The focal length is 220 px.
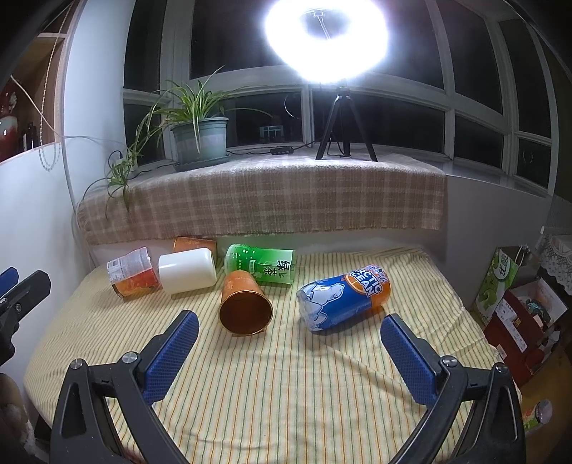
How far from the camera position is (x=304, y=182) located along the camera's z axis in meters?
0.386

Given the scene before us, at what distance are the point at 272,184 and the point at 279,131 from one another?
0.836 metres

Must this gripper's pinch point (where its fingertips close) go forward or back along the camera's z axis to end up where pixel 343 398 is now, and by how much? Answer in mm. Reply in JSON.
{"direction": "forward", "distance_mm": 67}

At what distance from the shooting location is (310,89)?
2.920ft

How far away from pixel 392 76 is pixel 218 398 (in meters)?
1.422

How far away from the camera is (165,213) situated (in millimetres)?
412

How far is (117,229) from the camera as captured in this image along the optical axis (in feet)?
1.395

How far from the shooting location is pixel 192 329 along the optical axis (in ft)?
0.332

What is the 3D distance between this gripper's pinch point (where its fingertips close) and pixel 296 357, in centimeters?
15.9

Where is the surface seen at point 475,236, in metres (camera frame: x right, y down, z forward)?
(0.516, -0.032, 0.439)

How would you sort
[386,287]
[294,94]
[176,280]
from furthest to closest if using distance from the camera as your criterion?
[294,94] → [176,280] → [386,287]

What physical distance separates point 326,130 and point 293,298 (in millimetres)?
338

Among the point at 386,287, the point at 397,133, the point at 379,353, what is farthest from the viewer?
the point at 397,133

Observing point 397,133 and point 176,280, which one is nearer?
point 176,280

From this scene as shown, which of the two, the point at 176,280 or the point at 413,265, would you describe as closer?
the point at 176,280

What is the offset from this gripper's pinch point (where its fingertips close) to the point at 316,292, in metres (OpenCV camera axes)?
(0.035, 0.020, 0.140)

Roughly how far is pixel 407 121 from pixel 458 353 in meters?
1.244

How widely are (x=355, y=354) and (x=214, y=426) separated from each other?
191 millimetres

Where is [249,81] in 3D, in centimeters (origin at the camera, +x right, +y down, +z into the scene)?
(-19.2, -84.4, 86.6)

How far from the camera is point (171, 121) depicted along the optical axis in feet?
1.321

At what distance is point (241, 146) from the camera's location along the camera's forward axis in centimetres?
110.4

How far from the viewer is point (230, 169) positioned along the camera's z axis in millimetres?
385

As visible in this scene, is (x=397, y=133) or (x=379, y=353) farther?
(x=397, y=133)

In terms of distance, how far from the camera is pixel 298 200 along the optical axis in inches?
15.83

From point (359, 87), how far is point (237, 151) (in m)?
0.732

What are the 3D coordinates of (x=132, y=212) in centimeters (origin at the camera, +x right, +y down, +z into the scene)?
(-35.5, -8.2, 40.9)

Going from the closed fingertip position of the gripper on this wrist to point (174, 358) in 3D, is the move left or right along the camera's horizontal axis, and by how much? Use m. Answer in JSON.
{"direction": "left", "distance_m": 0.051}
